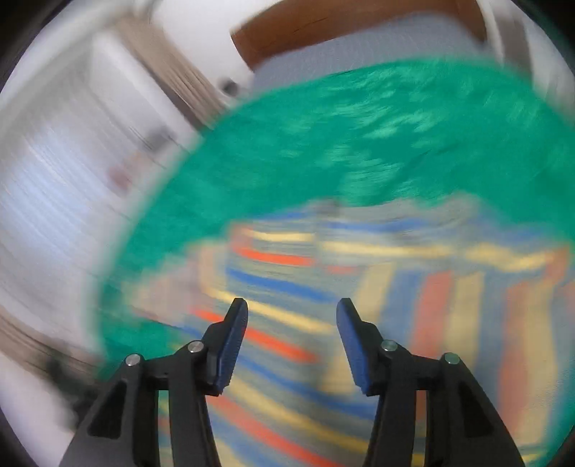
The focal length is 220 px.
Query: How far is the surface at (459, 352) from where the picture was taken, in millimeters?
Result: It's roughly 101 millimeters from the lens.
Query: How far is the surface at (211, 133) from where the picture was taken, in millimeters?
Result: It's roughly 816 millimeters from the lens.
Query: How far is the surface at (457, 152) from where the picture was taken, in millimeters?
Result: It's roughly 190 millimeters from the lens.
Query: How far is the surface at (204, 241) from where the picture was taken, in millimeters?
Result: It's roughly 321 millimeters from the lens.
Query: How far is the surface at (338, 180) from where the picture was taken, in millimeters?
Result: It's roughly 256 millimeters from the lens.
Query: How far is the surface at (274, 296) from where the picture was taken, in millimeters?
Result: It's roughly 201 millimeters from the lens.
